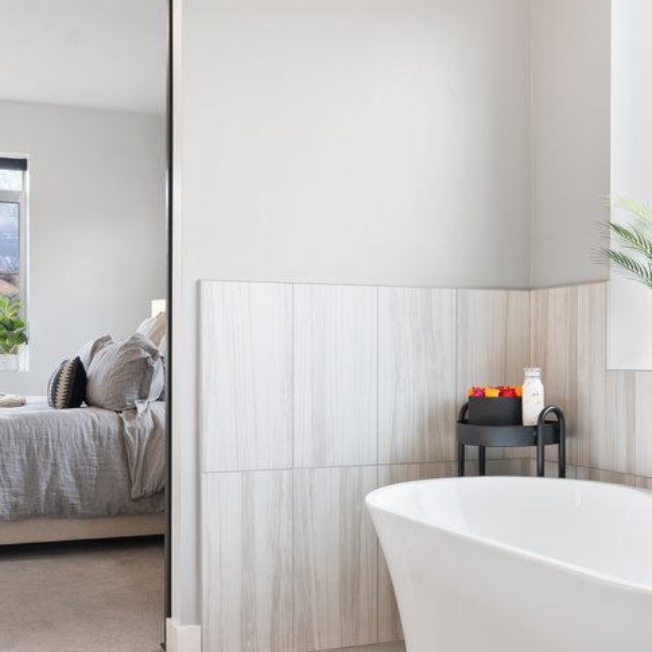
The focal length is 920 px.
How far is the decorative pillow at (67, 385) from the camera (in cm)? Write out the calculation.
Edges: (67, 359), (67, 408)
Actual size ≈ 24.6 cm
Size in pixels = 408 - 359 = 49 px
Distance = focal length · actual size / size in pixels = 920 · 24.6 / 49 = 461.9 cm
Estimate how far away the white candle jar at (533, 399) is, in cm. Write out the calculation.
Edges: (532, 367), (533, 425)
Actual size ≈ 18.6 cm
Size in pixels = √((533 - 532)² + (425 - 367)²) = 58 px
Distance = focal length · actual size / size in pixels = 920 · 18.6 / 58 = 295.0 cm
